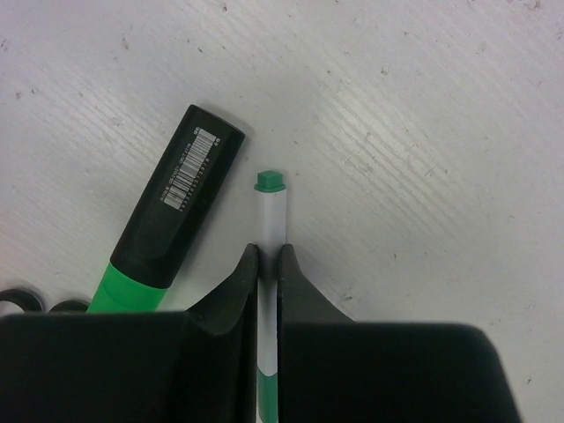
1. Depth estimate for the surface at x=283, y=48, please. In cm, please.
13.0 centimeters
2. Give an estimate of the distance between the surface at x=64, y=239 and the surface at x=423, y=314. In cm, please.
16.6 centimeters
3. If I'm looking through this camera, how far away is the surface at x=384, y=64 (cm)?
13.0 centimeters
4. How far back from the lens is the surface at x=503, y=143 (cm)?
13.7 centimeters
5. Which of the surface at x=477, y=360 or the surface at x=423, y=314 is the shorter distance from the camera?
the surface at x=477, y=360
